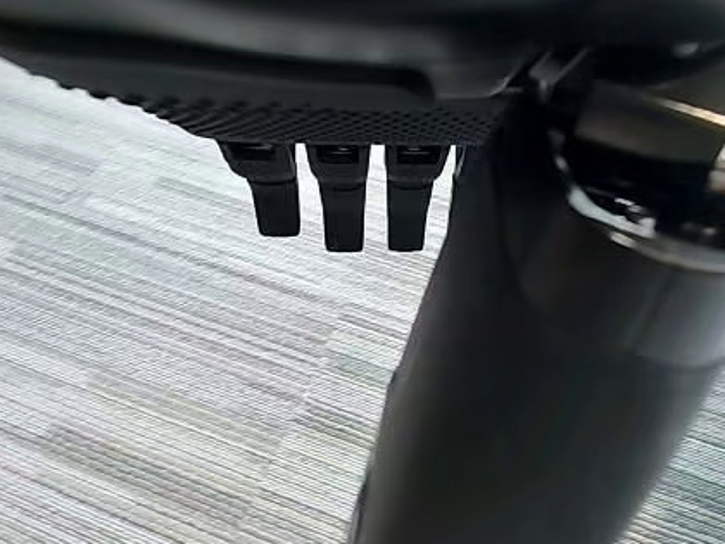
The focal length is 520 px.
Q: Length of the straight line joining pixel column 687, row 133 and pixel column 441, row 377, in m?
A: Looks like 0.044 m.
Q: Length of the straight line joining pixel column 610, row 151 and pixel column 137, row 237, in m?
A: Looks like 0.828 m.
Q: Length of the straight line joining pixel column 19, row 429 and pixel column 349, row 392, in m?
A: Looks like 0.395 m.
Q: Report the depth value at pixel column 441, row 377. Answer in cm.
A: Close to 7.6 cm.
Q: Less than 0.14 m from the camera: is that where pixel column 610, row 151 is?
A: yes
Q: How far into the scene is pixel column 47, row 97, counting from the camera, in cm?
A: Around 95.2 cm.
